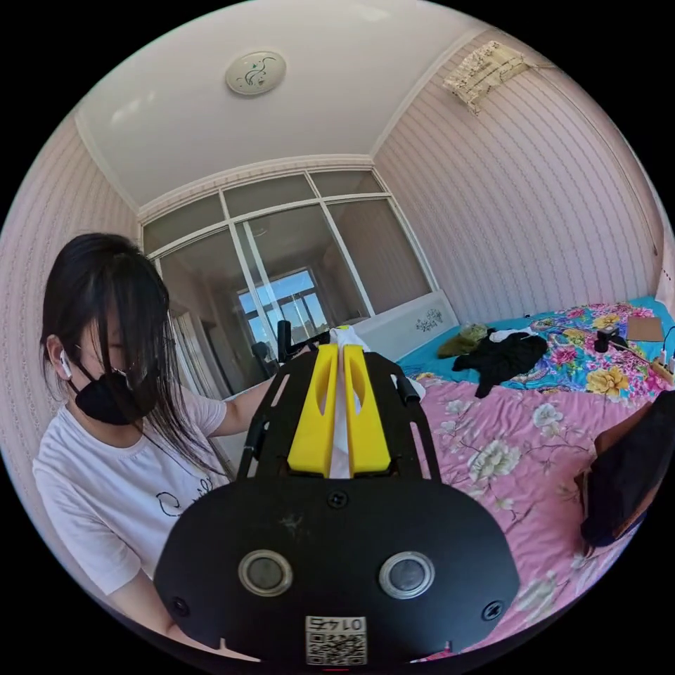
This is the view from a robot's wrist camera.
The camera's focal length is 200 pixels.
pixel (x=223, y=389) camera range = 1.79 m
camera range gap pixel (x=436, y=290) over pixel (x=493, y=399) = 1.46 m
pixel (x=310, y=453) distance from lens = 0.06 m
